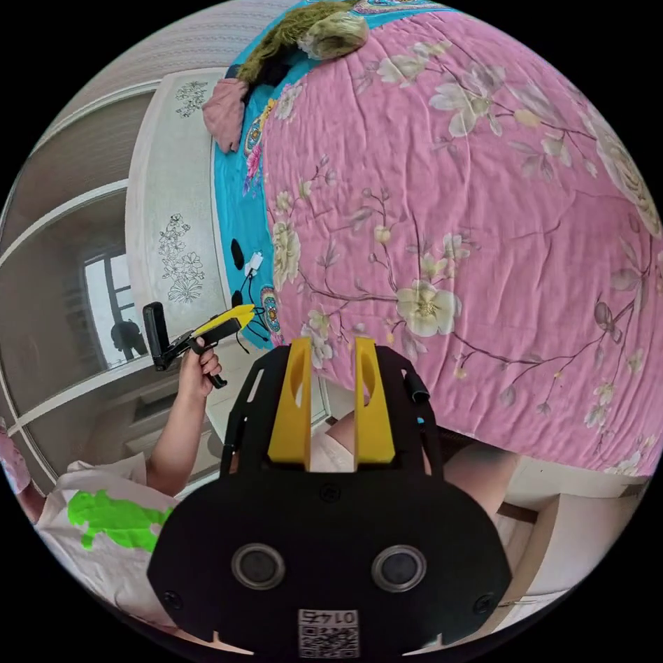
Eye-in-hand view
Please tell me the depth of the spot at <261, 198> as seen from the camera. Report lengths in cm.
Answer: 55.8 cm
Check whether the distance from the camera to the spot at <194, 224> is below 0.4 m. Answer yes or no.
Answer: no
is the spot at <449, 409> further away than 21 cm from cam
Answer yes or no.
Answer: yes
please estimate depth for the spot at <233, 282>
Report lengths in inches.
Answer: 36.5 in
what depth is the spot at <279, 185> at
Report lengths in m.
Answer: 0.466 m
